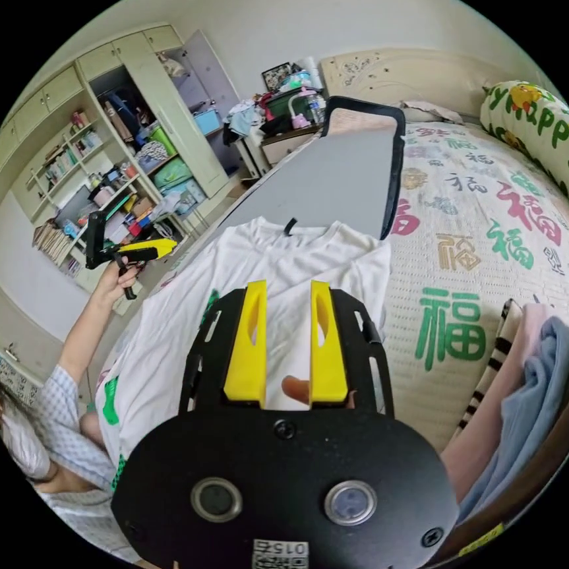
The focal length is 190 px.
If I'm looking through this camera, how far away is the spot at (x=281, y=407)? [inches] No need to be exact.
roughly 7 inches
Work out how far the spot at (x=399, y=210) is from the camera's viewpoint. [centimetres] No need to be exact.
roughly 33 centimetres
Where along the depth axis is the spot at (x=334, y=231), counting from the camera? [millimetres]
roughly 327 millimetres
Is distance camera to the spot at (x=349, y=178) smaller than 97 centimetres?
yes
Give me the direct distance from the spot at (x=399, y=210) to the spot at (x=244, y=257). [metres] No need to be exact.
roughly 0.35 metres
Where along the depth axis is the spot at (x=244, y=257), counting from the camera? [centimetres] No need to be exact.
roughly 40 centimetres
